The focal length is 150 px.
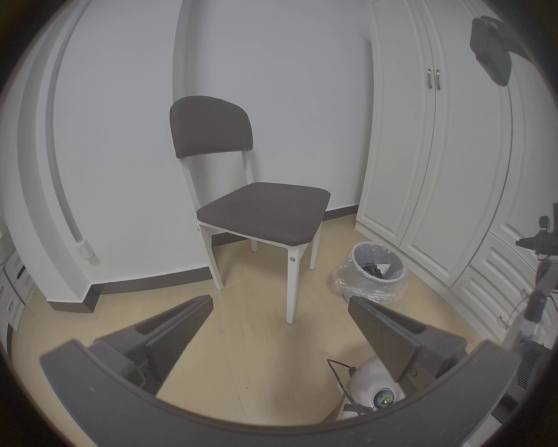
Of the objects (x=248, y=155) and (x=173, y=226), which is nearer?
(x=173, y=226)

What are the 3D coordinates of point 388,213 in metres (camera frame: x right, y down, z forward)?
(0.689, -0.061, 0.820)

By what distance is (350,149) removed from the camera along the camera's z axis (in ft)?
3.343

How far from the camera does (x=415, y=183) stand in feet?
2.030

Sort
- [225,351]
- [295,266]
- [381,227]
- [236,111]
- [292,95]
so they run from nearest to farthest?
[295,266], [225,351], [236,111], [292,95], [381,227]

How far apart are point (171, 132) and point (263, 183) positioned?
0.424 meters

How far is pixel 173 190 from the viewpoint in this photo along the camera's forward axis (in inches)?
19.28

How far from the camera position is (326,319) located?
54.6 centimetres

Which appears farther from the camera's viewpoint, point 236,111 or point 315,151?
point 315,151

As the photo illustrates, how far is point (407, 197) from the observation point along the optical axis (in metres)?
0.677

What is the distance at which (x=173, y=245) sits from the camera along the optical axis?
58.7 cm

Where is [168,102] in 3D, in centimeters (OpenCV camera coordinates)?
(-36.8, -40.1, 34.0)

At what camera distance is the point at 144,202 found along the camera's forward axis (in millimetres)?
461

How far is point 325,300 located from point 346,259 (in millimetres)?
221

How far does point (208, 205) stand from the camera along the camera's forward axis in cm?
47.1

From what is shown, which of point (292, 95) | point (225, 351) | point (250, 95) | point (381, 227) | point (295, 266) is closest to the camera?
point (295, 266)

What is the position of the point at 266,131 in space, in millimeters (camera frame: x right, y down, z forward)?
(-75, -515, 765)

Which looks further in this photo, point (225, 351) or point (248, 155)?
point (248, 155)

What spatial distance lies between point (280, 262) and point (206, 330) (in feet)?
1.690

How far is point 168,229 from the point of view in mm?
547

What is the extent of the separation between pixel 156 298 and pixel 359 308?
0.909 metres

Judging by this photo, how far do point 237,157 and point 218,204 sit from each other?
0.421 meters

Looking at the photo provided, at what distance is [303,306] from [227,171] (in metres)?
0.785
